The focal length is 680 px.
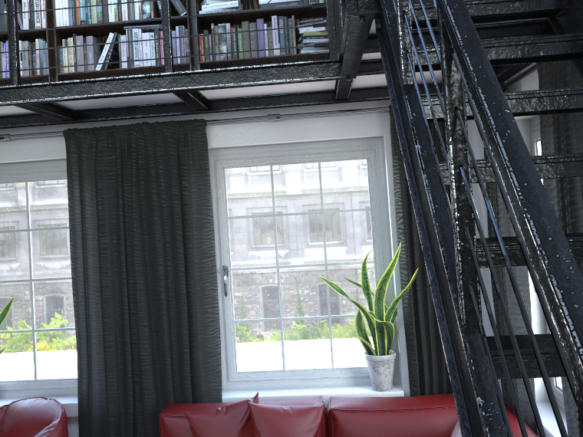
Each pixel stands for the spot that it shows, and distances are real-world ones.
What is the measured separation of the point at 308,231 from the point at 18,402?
2119 millimetres

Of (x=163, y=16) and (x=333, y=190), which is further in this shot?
(x=333, y=190)

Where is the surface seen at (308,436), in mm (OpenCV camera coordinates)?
(91, 1196, 3840)

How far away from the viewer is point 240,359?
15.0 feet

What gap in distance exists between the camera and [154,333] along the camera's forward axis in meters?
4.35

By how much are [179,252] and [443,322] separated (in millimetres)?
2997

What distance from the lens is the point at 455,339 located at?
136 cm

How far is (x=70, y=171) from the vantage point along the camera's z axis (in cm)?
434

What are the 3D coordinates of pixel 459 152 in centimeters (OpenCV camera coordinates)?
(29, -12, 120)

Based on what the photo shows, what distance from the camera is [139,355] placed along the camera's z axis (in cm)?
431

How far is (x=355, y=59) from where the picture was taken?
2979 millimetres

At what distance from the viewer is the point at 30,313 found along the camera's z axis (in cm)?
461

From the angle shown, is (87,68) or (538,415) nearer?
(538,415)

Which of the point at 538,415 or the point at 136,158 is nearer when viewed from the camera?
the point at 538,415

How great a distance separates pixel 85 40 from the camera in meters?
4.18

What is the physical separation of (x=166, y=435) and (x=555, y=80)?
113 inches

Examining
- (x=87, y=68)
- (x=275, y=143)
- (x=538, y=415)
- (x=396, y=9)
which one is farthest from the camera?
(x=275, y=143)

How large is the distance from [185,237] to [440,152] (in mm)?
1685

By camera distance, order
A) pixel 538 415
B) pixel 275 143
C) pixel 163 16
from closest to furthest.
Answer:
pixel 538 415, pixel 163 16, pixel 275 143

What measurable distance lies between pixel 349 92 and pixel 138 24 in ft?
4.61

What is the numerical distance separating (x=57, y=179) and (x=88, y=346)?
114 centimetres

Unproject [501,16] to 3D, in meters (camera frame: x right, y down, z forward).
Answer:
(0.68, -0.66, 2.21)

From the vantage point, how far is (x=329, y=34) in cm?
340
